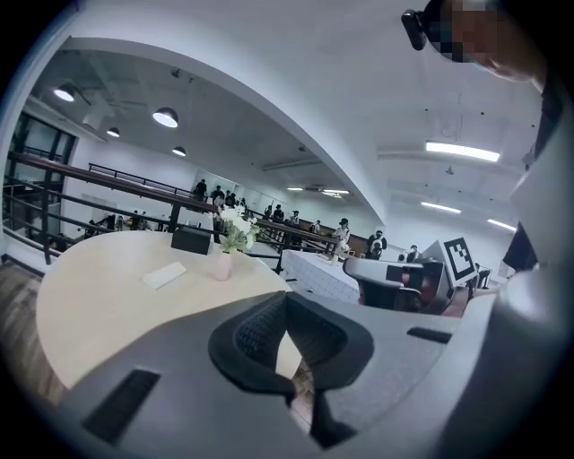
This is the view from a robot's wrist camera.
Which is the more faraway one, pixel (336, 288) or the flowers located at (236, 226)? Pixel (336, 288).
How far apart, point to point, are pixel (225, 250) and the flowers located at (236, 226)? 0.107 m.
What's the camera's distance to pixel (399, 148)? 2.360 m.
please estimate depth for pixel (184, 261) 0.527 m.
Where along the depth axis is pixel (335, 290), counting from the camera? 1.020 m.
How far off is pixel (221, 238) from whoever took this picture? 0.482 m.
